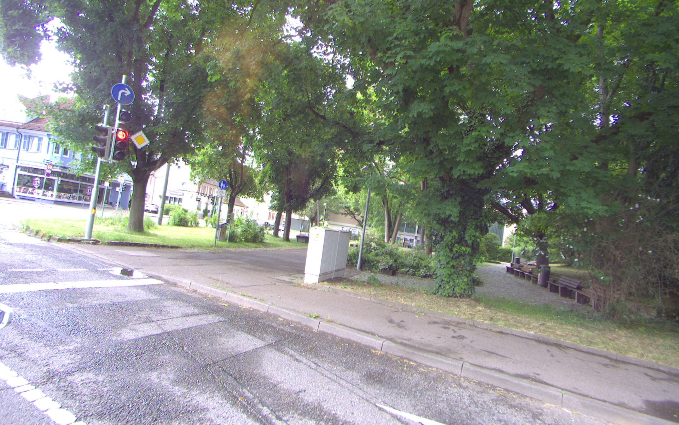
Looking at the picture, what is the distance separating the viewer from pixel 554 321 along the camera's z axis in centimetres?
777

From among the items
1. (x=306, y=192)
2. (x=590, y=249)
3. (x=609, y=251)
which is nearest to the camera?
(x=590, y=249)

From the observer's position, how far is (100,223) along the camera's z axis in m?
18.9

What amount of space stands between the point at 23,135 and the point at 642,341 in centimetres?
5094

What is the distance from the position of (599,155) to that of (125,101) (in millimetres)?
12252

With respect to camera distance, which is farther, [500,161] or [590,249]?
[500,161]

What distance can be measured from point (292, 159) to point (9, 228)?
1483 cm

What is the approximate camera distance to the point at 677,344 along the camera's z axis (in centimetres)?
655

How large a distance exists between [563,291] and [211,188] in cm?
5960

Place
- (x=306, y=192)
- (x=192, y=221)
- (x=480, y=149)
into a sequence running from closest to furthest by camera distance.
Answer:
(x=480, y=149), (x=306, y=192), (x=192, y=221)

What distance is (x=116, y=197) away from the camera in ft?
148

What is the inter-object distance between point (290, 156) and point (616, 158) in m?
18.2

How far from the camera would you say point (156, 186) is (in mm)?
58845

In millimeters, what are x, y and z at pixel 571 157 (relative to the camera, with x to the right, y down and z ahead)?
(4213, -1125, 6374)

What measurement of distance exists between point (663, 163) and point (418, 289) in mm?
7379

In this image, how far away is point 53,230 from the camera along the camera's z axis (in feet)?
38.7

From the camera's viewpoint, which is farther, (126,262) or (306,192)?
(306,192)

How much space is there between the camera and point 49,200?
36.4m

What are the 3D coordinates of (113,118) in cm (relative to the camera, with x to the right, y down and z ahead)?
(-849, -371, 1302)

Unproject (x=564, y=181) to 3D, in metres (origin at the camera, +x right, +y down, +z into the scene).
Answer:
(4.00, -0.70, 6.24)

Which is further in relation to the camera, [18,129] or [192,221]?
[18,129]

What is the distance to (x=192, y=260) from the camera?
10.5m

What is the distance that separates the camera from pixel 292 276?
994cm
